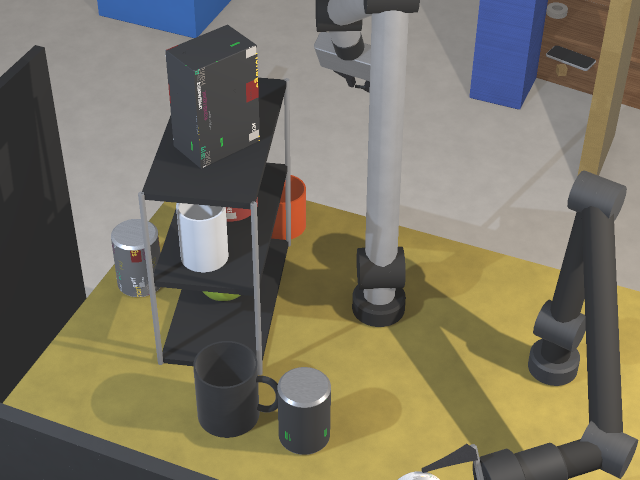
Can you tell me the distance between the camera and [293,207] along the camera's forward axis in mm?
2035

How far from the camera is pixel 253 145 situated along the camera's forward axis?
172.3 centimetres

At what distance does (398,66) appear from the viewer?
1.668 meters

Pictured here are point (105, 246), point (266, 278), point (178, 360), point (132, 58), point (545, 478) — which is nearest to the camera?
point (545, 478)

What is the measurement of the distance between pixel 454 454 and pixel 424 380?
0.298 meters

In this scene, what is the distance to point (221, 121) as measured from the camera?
165.9 centimetres

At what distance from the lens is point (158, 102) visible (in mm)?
3546

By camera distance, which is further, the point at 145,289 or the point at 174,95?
the point at 145,289

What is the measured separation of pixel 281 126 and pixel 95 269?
2.442 ft

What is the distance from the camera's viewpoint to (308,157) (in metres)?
3.357

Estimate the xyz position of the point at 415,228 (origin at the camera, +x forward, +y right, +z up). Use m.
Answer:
(3.139, 0.245, 0.030)

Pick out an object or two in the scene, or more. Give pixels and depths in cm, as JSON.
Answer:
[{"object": "mug", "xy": [230, 402], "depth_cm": 170.7}]

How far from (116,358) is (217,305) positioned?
18.2 cm

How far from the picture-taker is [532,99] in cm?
357.2

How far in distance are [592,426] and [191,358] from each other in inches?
24.15

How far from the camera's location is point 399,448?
1.745 m

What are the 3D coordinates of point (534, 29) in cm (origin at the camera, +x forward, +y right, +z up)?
(339.2, 59.5, 58.4)

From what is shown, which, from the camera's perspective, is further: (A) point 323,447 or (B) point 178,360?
(B) point 178,360
